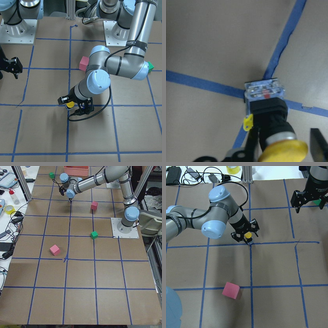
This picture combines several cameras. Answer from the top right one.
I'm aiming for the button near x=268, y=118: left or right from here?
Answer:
Left
